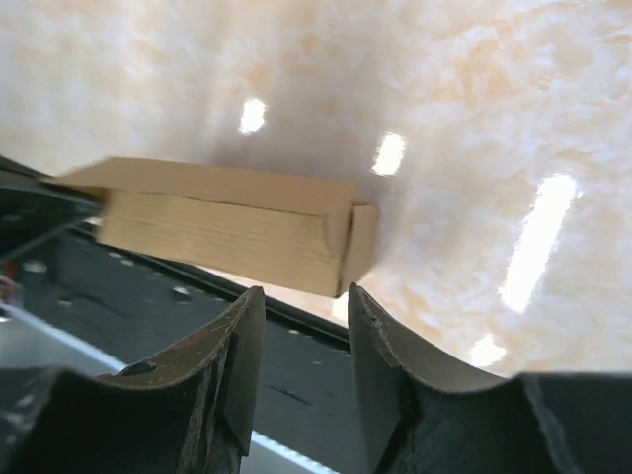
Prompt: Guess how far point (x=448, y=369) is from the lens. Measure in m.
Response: Approximately 0.073 metres.

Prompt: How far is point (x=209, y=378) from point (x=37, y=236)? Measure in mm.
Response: Somewhere around 236 millimetres.

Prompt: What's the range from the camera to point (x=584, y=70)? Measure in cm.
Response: Point (x=584, y=70) sits about 24.1 centimetres away.

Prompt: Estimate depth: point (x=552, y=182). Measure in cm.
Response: Its depth is about 25.8 centimetres.

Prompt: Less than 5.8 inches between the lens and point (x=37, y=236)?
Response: No

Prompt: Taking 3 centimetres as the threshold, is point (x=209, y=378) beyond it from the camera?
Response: Yes

